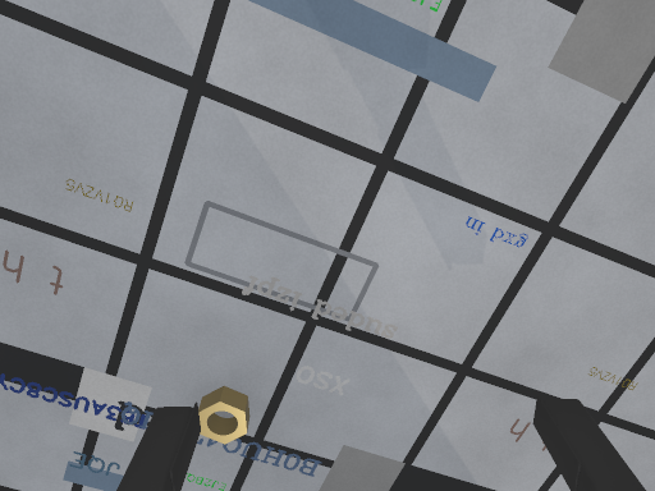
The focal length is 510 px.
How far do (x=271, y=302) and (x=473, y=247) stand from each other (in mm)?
67

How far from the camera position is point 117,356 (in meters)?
0.170

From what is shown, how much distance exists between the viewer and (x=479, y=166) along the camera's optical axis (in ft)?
0.485

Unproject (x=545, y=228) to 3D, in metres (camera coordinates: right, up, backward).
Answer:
(0.067, 0.005, -0.156)

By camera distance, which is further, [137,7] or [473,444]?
[473,444]

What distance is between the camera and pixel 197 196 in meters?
0.149

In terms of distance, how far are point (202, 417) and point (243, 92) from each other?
0.350ft

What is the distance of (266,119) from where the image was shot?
141 millimetres

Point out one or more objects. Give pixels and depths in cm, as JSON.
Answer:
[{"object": "nut", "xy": [220, 423], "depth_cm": 17.8}]

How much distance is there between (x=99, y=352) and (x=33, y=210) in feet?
0.168

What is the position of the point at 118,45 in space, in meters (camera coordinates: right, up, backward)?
(-0.055, 0.053, -0.133)

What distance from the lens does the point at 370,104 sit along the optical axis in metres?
0.140

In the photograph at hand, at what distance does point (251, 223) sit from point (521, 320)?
3.72 inches

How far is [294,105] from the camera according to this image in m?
0.140

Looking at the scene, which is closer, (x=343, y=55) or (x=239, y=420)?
(x=343, y=55)

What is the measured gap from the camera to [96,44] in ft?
0.436

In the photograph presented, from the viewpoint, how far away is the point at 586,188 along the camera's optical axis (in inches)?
5.96
